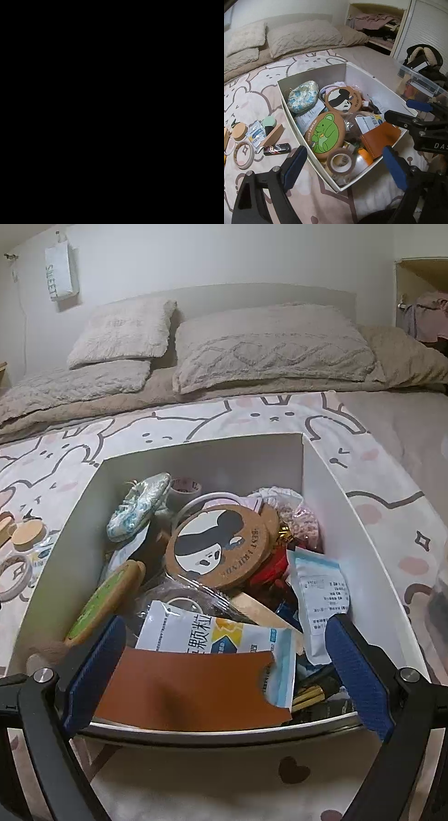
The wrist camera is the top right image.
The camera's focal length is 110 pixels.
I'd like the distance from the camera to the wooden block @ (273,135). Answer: 24.7 centimeters.
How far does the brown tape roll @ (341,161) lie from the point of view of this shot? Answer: 14.2 centimeters.
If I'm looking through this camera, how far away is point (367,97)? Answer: 35.6 centimeters.
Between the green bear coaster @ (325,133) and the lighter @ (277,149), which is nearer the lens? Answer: The green bear coaster.
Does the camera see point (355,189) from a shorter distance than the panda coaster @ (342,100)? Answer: Yes.
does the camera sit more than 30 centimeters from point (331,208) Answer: No.
